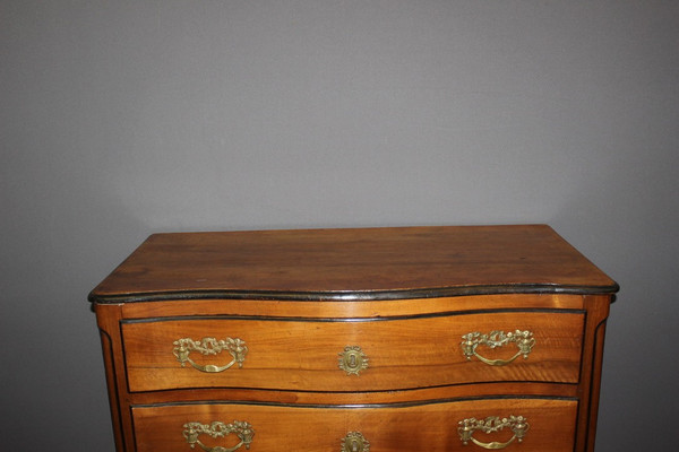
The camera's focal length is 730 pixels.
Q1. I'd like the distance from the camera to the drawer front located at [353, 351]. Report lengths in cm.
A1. Roughly 153.0 cm from the viewpoint.

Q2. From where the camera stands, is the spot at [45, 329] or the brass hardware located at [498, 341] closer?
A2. The brass hardware located at [498, 341] is nearer.

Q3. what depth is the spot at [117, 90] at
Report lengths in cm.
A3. 187.5 cm.

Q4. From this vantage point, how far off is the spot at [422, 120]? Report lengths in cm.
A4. Estimated at 191.3 cm.

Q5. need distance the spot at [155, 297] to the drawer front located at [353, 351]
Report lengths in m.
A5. Just about 0.427 m.

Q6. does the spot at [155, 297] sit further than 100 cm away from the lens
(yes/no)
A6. Yes

